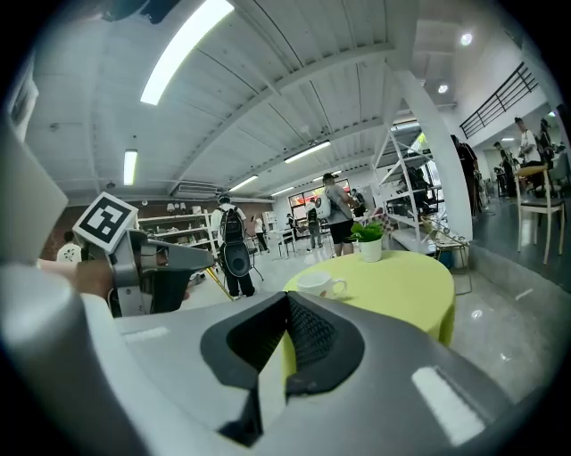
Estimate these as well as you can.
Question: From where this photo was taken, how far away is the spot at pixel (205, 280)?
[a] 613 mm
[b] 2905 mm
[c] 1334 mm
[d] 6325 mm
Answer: b

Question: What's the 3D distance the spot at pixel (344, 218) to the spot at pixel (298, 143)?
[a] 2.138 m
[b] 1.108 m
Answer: a

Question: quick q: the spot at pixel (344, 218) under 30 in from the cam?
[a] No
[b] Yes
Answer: a

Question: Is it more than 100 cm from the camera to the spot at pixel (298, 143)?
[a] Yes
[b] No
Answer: a

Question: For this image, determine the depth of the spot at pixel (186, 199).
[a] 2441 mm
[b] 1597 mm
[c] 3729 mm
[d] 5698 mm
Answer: c

